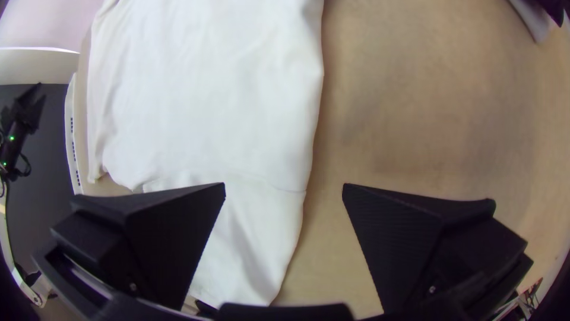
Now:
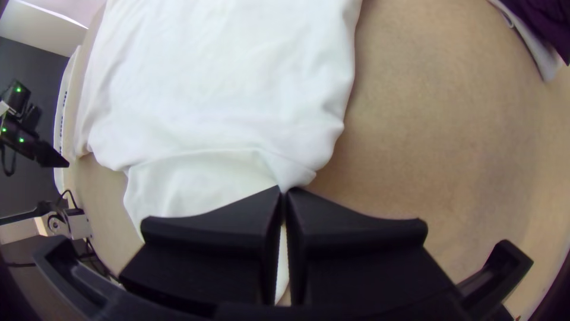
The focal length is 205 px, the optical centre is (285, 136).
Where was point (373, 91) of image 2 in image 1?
[346, 81]
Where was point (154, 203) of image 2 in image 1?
hidden
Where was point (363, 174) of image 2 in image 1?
[346, 161]
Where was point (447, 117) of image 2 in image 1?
[427, 96]
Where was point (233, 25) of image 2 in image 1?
[209, 36]
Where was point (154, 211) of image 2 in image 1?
hidden
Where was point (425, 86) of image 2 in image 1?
[400, 67]
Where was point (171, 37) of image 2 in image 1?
[158, 56]
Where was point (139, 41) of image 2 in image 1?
[130, 63]
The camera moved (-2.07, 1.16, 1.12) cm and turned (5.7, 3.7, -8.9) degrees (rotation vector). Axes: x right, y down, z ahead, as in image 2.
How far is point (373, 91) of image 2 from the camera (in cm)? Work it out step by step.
In image 1: (346, 81)
Lens distortion: too large to triangulate
Estimated depth ≈ 12.2 cm
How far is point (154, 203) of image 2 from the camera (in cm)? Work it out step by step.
In image 1: hidden, so can't triangulate
Estimated depth ≈ 16.2 cm
